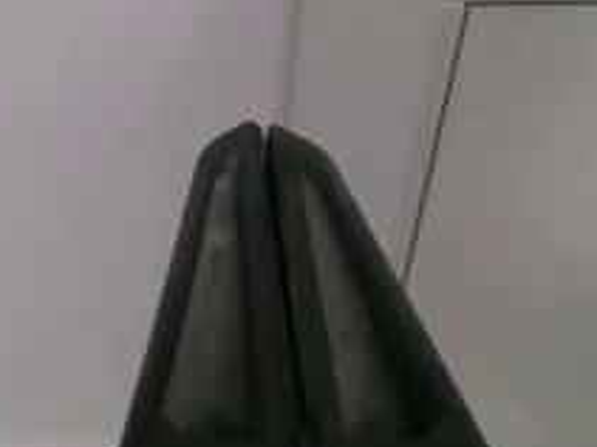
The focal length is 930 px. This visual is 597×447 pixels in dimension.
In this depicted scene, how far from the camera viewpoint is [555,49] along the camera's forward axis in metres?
0.382

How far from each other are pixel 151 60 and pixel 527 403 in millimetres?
330

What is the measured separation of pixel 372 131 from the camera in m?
0.461

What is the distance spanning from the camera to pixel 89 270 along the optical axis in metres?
0.759

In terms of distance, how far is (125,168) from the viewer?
695 mm

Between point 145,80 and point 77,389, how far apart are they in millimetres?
349

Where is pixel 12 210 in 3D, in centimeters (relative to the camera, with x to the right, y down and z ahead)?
(-22.5, -1.0, 70.3)

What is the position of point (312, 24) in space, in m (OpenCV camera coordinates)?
(0.007, -0.127, 0.590)

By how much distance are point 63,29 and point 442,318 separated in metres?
0.318

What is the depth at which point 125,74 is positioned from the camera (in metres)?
0.640

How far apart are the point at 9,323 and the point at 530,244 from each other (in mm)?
495

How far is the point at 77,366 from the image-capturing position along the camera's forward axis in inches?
32.93

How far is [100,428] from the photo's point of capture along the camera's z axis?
900mm

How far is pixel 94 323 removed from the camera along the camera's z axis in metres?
0.802

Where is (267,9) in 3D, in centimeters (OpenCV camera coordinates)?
(-2.3, -14.6, 62.7)

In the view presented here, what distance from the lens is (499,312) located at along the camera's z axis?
488 millimetres

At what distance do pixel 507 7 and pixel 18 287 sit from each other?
0.523m
